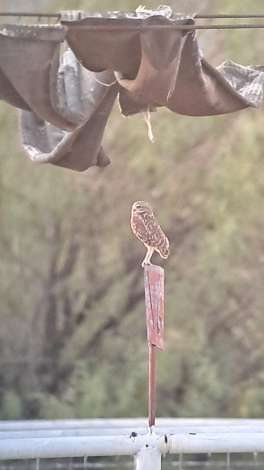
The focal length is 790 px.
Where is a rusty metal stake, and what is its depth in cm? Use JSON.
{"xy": [153, 326], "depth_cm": 289.1}
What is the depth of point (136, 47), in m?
2.544
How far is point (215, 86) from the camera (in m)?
2.881
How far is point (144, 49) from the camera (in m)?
2.501
